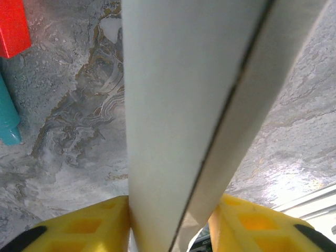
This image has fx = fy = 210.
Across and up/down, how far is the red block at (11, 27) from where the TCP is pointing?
Shift 12.3 cm left and 7.4 cm up.
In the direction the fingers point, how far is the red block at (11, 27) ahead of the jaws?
10.7 cm forward.
